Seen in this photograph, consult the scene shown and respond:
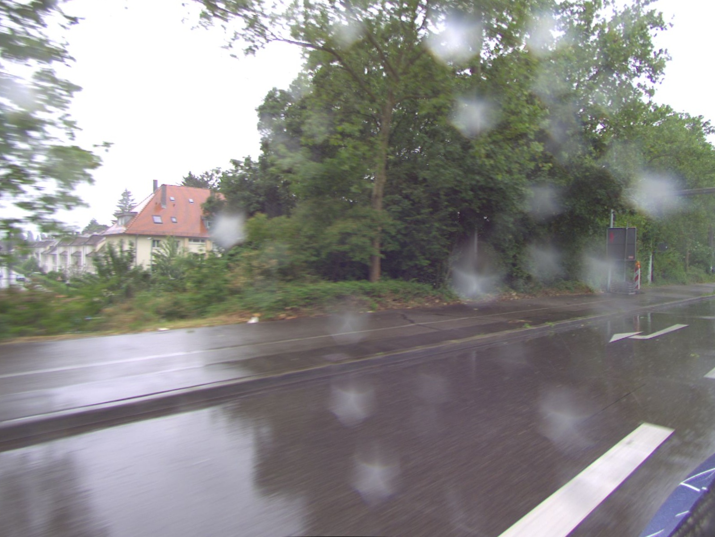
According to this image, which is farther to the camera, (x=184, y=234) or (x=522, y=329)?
(x=184, y=234)

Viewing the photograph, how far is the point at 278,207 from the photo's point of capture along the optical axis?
21.9m

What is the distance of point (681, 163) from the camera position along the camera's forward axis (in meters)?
30.2

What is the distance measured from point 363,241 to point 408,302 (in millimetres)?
2487

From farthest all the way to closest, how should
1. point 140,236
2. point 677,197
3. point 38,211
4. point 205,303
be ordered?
point 140,236 → point 677,197 → point 205,303 → point 38,211

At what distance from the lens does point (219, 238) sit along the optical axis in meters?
21.4

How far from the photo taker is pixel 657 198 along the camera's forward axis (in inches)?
1212

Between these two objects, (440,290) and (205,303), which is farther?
(440,290)

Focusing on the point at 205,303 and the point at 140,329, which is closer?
the point at 140,329

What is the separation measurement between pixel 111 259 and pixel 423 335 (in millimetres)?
22612

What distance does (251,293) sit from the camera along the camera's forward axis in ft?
34.6

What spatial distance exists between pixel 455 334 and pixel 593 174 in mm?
11708

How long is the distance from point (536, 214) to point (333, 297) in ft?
35.7

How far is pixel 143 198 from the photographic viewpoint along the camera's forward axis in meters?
55.8

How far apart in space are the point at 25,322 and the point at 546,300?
1571 cm

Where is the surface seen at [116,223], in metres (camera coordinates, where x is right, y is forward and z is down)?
(-29.89, 53.73, -5.40)

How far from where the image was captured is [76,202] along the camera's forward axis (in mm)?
8219

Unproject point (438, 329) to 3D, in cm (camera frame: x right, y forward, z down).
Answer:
(164, 912, 120)

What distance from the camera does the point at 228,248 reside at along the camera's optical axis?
2133cm

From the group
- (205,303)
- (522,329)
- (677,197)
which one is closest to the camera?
(522,329)

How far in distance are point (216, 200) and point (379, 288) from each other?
12.9 m

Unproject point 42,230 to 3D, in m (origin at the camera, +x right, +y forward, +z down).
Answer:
(-5.28, 7.20, -0.61)

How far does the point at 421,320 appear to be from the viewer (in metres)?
10.3
